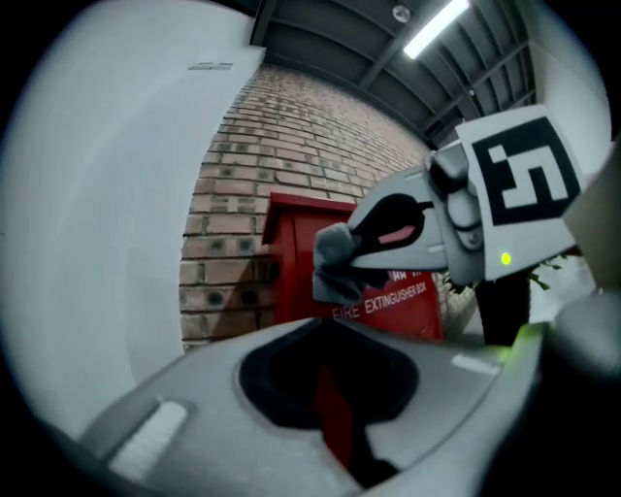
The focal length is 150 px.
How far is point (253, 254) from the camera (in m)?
0.340
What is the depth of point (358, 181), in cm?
60.5
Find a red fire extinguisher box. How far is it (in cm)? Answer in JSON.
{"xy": [406, 306], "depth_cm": 22.0}
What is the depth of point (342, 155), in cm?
62.5
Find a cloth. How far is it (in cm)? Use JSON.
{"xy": [342, 283], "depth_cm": 13.8}
